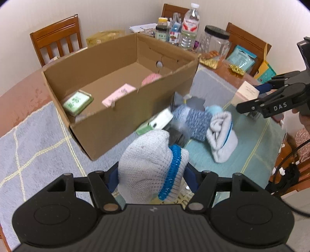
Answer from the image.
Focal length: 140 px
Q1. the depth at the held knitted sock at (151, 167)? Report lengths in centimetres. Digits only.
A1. 11.7

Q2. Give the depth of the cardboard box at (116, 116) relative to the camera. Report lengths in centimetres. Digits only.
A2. 20.1

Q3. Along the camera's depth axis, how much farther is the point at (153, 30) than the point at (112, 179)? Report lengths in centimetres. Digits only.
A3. 55.5

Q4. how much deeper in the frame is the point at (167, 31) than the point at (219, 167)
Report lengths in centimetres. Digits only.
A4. 25.4

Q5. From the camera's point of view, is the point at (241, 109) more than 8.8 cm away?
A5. yes

